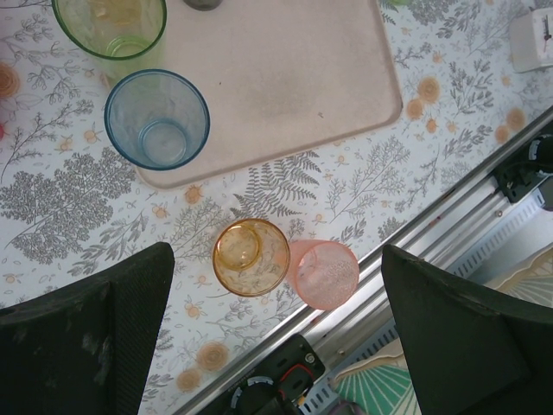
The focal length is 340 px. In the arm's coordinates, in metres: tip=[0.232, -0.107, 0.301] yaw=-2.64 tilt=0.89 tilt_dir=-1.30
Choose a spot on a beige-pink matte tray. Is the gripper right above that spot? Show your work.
Beige-pink matte tray: at (295, 75)
Where the gripper would land: (216, 221)
Offset right in the image ≈ 0.105 m
Offset up in the image ≈ 0.195 m
Image right, in the arm's axes = (cos(yaw), sin(yaw)) = (cos(-2.64), sin(-2.64)) = (-0.877, -0.481)
Image up, in the arm's axes = (-sin(yaw), cos(yaw)) = (0.481, -0.877)
Move = offset right * image right + offset up * image up = 0.105 * (-0.877, -0.481) + 0.195 * (0.481, -0.877) = (0.002, -0.222) m
New position = tip + move = (0.232, -0.107) + (0.002, -0.222) = (0.234, -0.329) m
Distance to move = sqrt(0.002^2 + (-0.222)^2) = 0.222 m
Lined up (within 0.02 m)? 0.222 >= 0.02, so no
